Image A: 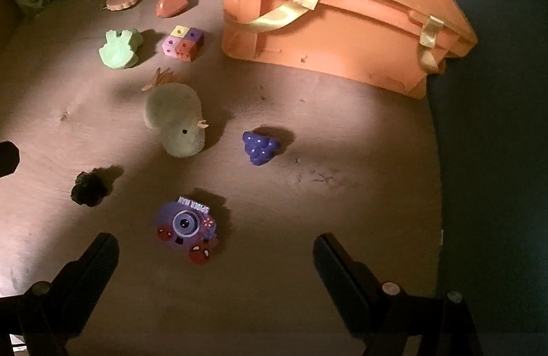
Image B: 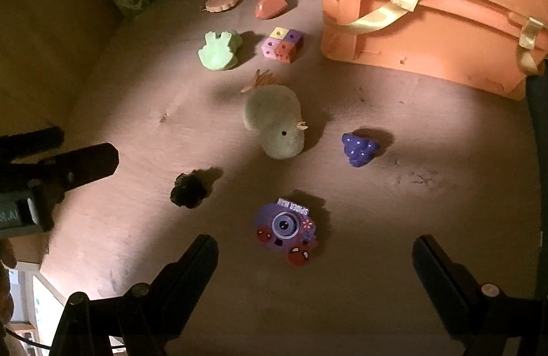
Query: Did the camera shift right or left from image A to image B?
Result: left
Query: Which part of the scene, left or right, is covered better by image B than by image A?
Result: left
